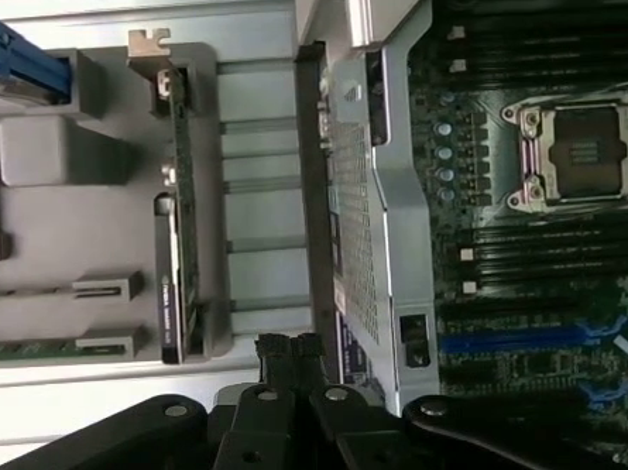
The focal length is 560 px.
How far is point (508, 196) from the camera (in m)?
0.354
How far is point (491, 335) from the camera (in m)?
0.355
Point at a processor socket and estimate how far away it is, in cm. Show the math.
Position in the image: (584, 146)
Edges: (580, 97), (585, 210)
Span in the image = √((585 - 580)² + (210 - 97)²) = 113 px
True span ≈ 7.2 cm
Distance from the camera = focal length × true span / span in the image = 560 × 7.2 / 113 = 35.7 cm
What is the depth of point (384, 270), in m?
0.210
